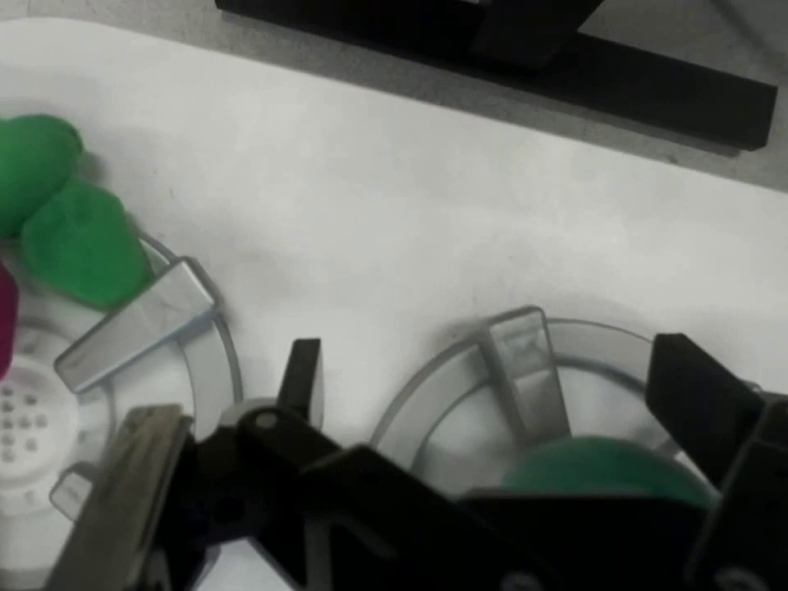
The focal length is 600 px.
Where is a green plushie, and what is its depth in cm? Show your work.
Pixel: (80, 243)
Opposite edges: (47, 203), (128, 298)
Size in pixels = √((128 − 47)² + (298 − 203)²) = 125 px
Physical size ≈ 3.4 cm
Depth = focal length × physical size ÷ size in pixels = 600 × 3.4 ÷ 125 = 16.3 cm
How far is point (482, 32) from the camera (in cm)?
59.3
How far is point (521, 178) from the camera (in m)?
0.21
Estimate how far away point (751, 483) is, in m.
0.09
